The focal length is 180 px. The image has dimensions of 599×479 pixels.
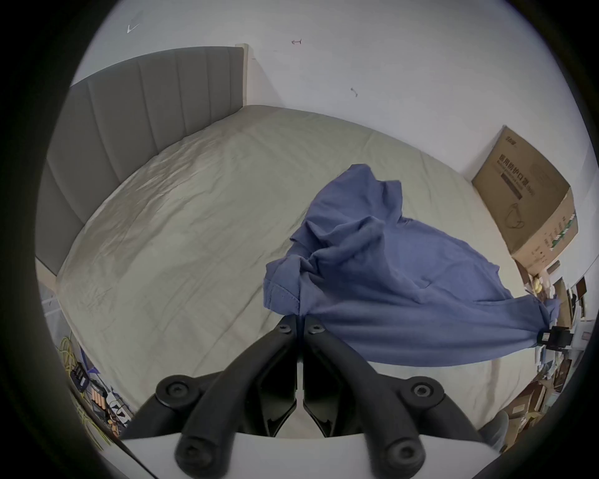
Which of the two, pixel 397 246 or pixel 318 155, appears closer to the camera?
pixel 397 246

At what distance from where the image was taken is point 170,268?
0.218m

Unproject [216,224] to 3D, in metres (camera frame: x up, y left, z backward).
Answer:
(0.026, 0.142, -0.277)

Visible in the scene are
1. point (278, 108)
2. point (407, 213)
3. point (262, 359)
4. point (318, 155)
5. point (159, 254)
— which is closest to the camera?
point (262, 359)

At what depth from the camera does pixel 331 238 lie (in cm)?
19.7

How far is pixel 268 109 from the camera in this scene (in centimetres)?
73.6

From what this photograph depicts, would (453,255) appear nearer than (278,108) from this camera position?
Yes

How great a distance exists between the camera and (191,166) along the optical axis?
0.371 meters

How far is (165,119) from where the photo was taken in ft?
1.216

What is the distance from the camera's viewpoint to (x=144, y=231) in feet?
0.801

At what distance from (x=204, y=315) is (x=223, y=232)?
0.442 ft

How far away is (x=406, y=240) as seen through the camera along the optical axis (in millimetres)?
278

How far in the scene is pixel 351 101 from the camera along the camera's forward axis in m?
0.697

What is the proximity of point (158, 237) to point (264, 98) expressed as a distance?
95.0 cm

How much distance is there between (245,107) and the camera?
29.59 inches

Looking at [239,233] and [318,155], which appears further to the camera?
[318,155]

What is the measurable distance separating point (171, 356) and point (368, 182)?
434 millimetres

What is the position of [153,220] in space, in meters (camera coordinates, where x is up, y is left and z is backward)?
(0.037, 0.279, -0.261)

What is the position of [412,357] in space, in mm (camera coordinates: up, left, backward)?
(-148, -142, -162)

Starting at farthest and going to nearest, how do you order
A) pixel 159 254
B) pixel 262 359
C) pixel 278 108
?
pixel 278 108 → pixel 159 254 → pixel 262 359

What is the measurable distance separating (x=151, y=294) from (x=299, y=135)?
597 mm

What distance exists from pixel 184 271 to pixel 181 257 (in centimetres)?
2.6
